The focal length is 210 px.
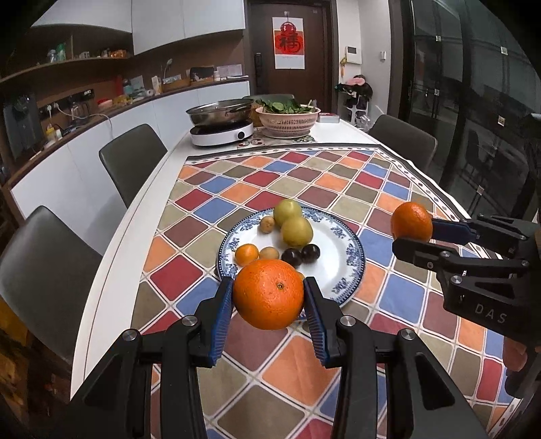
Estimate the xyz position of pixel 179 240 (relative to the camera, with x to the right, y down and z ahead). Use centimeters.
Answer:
(-16.0, 1.9, 35.0)

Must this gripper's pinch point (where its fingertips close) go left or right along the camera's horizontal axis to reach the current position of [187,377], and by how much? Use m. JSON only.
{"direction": "left", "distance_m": 0.025}

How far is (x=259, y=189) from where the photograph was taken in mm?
456

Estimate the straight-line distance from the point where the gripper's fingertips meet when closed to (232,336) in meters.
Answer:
0.137

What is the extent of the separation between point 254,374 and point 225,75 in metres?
2.162

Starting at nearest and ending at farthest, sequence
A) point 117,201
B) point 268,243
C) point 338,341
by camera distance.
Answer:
point 338,341
point 268,243
point 117,201

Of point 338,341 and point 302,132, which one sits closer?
point 338,341

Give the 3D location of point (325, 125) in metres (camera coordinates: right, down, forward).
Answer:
(0.272, -0.497, 0.881)

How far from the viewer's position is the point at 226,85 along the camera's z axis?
146.0cm

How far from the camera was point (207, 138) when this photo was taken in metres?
0.654

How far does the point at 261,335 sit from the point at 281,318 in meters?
0.147

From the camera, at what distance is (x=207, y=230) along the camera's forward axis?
0.364m

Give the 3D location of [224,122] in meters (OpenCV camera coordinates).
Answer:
(-0.152, -0.375, 0.647)

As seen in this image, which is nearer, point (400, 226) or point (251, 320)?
point (251, 320)

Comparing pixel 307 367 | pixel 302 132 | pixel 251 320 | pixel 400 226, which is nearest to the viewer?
pixel 251 320

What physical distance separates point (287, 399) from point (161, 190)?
1.722 feet

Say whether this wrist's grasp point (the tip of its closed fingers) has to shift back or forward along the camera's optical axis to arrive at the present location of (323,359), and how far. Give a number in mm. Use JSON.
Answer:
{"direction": "back", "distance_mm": 65}

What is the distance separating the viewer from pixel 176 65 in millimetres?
1395

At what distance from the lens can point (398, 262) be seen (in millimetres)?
284

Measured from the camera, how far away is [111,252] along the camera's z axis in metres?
0.331

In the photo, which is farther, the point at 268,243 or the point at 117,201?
the point at 117,201

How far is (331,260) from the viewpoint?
0.295 m

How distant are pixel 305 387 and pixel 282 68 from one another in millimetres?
2463

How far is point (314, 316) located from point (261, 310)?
0.026m

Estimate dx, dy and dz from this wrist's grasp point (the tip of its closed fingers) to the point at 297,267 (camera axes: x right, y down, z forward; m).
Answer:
(0.041, 0.018, 0.155)

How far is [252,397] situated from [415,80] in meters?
2.132

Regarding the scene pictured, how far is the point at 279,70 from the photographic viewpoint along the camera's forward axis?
175.4cm
